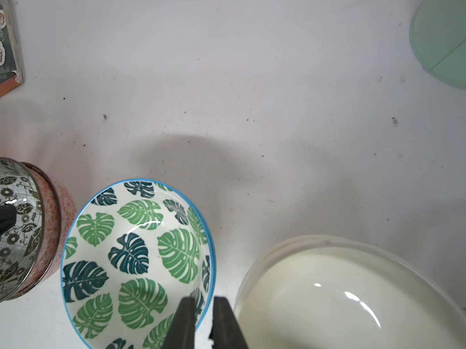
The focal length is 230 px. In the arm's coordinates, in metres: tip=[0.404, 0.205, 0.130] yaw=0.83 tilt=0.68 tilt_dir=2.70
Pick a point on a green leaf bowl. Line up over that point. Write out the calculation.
Green leaf bowl: at (139, 256)
Where the gripper would land: (230, 262)
Offset right in the picture ≈ -0.082 m
Offset up in the picture ≈ 0.005 m
Picture right, in the arm's axes = (cos(yaw), sin(yaw)) = (cos(0.83), sin(0.83)) = (0.675, 0.738)
Picture up, in the arm's axes = (-sin(yaw), cos(yaw)) = (-0.738, 0.675)
Move = offset right × picture right + offset up × picture up = -0.082 × (0.675, 0.738) + 0.005 × (-0.738, 0.675) = (-0.059, -0.057) m
Target = tip + move = (0.404, 0.205) + (-0.059, -0.057) = (0.345, 0.148) m
Distance to move = √((-0.059)² + (-0.057)²) = 0.082 m
Lined up already (within 0.02 m)? 0.082 ≥ 0.02, so no
